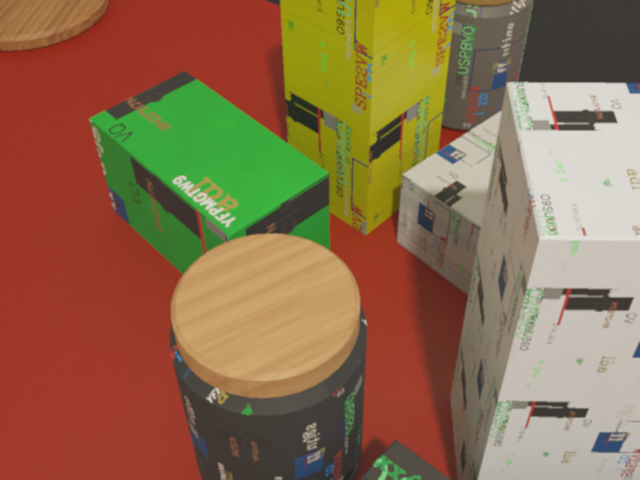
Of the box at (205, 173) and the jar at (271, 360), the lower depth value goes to the jar.
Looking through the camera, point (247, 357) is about 30.5 centimetres away.
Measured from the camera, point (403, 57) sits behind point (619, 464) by 11.2 centimetres.
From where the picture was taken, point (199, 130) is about 46.6 centimetres away.
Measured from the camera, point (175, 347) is 33.1 centimetres away.
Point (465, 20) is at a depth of 51.3 centimetres.
